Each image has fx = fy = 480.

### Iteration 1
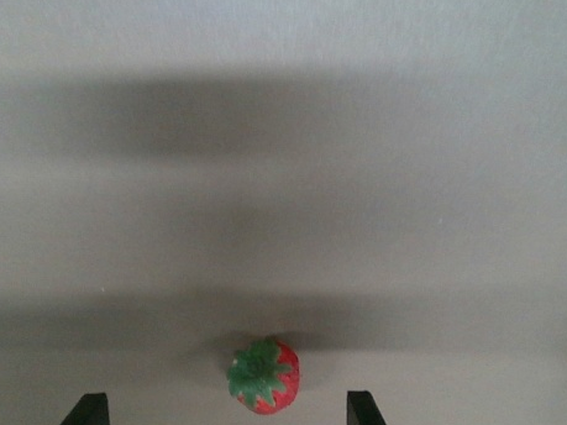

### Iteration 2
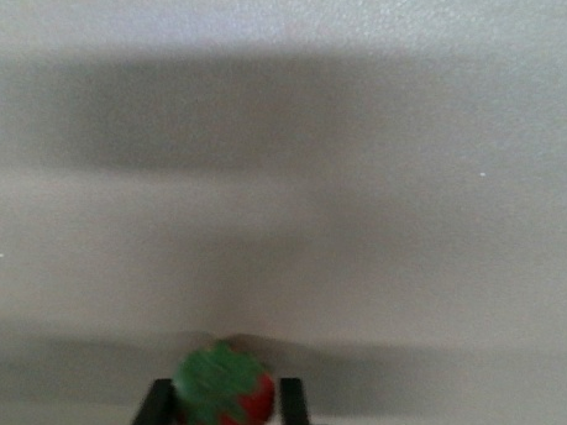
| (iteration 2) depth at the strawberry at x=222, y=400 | 13.5 cm |
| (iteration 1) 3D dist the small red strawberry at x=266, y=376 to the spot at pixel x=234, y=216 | 6.9 cm |
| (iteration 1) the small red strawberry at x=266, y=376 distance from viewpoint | 20.0 cm |
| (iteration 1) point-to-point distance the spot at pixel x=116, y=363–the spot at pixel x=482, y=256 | 17.4 cm |
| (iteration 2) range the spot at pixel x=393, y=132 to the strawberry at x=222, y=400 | 8.9 cm |
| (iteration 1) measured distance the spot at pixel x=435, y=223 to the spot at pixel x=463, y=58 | 6.4 cm |
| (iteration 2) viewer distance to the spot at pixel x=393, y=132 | 13.0 cm |
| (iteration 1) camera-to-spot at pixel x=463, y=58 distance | 17.8 cm |
